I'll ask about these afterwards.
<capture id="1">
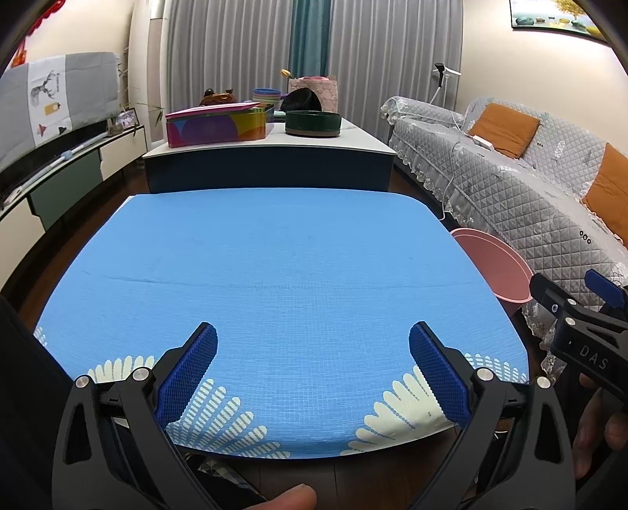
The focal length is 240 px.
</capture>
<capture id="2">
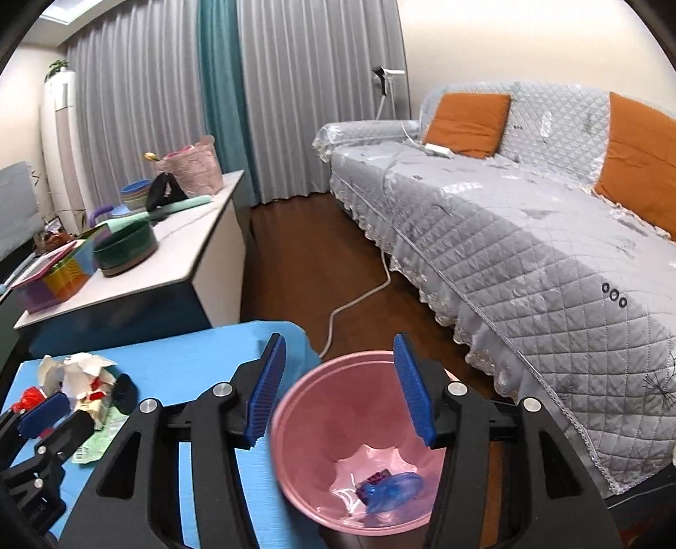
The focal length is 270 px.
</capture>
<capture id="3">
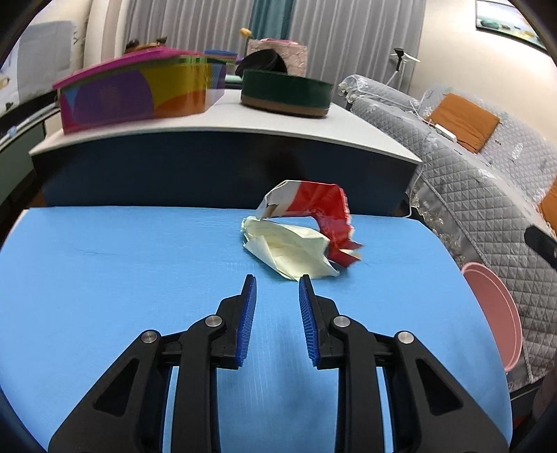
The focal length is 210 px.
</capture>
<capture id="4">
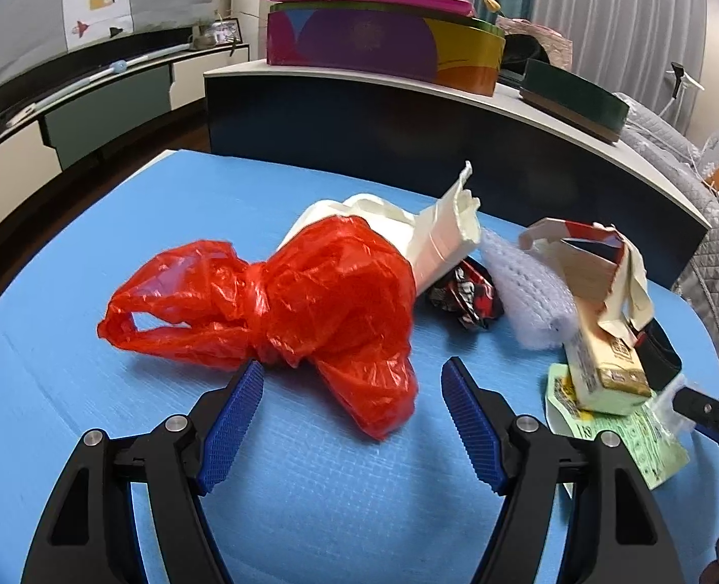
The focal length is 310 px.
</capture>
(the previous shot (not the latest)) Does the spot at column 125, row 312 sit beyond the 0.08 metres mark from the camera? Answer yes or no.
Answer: Yes
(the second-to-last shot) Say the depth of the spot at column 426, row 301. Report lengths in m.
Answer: The spot at column 426, row 301 has a depth from the camera of 0.19 metres.
